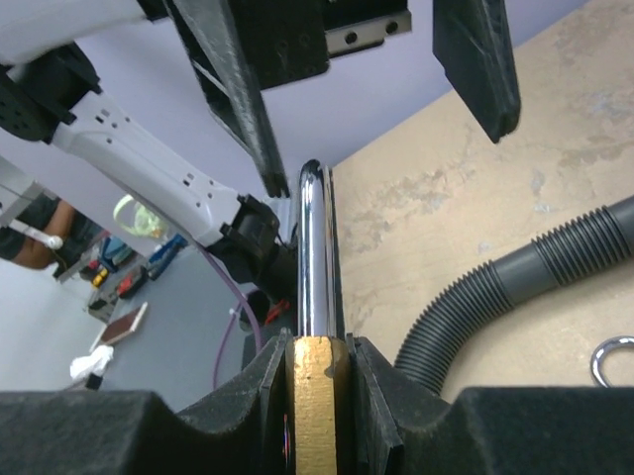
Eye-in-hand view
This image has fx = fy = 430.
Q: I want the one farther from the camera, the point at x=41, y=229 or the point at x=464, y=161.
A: the point at x=41, y=229
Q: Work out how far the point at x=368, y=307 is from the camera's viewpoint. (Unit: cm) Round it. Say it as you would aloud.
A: fifty-one centimetres
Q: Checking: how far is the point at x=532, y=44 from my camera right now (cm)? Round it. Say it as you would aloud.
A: sixty-three centimetres
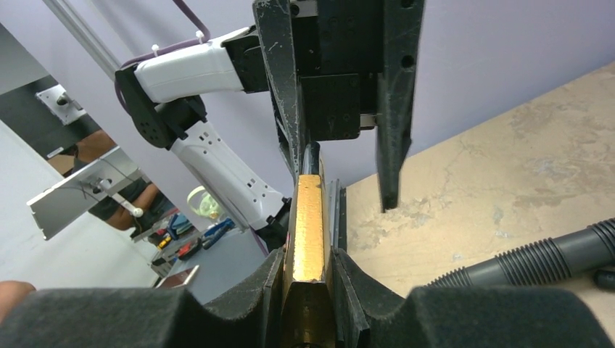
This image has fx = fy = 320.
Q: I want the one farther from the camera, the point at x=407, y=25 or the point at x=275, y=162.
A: the point at x=275, y=162
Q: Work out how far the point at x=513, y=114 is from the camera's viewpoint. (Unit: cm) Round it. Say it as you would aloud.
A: sixty-six centimetres
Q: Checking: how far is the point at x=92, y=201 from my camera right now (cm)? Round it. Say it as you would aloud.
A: one hundred twenty-three centimetres
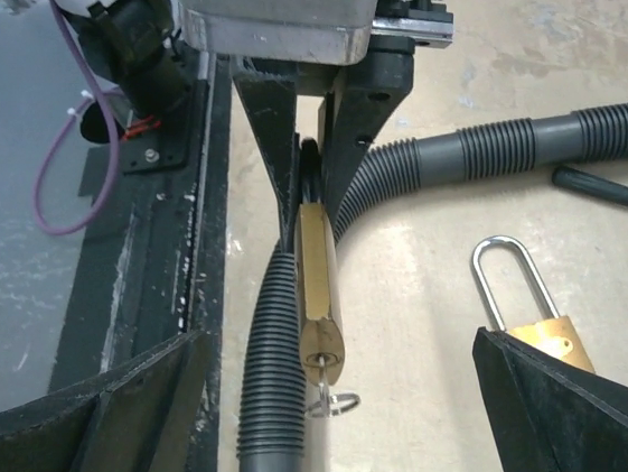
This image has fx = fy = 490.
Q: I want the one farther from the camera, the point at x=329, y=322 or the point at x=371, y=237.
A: the point at x=371, y=237
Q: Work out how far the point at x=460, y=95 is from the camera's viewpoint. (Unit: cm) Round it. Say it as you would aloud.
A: forty-nine centimetres
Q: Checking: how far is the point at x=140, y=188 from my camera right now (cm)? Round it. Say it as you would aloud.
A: fifty-one centimetres
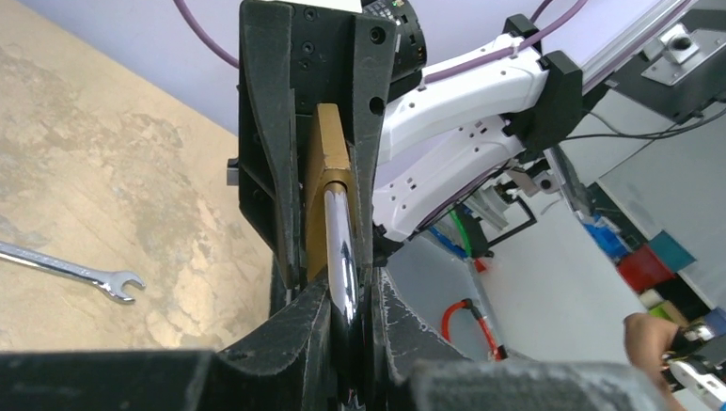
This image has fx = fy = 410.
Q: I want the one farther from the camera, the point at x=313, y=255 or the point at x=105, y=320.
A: the point at x=105, y=320
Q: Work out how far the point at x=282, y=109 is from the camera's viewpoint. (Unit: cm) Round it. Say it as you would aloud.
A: eighteen centimetres
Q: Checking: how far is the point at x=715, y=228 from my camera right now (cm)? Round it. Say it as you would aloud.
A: two hundred forty-five centimetres
